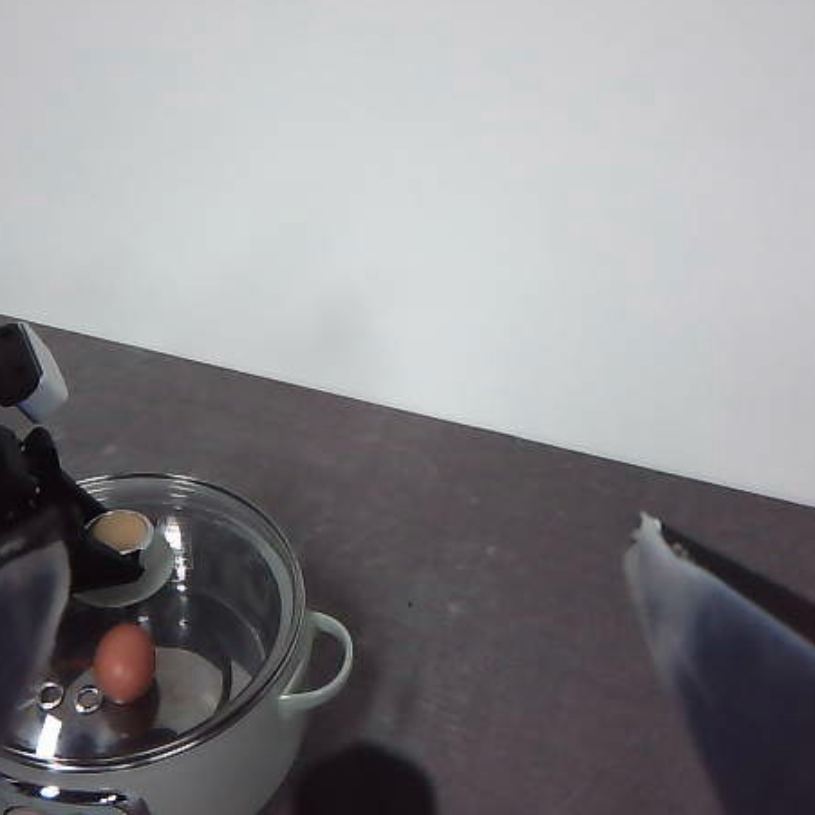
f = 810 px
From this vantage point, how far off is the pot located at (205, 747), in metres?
about 0.465 m
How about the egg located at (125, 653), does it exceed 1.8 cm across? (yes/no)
yes
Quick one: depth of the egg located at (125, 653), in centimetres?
about 53.6 cm
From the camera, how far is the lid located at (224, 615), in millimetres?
about 615 mm
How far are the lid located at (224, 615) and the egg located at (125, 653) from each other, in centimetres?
about 9.5 cm
